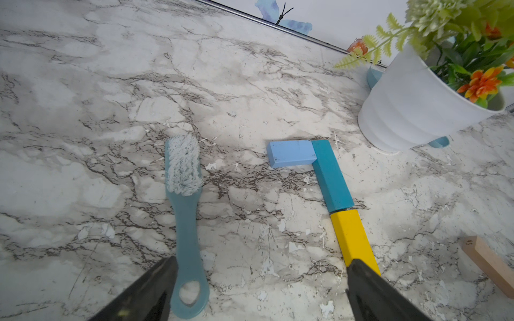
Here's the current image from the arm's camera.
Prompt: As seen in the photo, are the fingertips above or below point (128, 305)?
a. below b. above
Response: b

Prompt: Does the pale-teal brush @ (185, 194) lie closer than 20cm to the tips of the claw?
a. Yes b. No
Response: a

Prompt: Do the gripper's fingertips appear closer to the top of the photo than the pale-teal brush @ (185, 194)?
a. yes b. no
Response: b

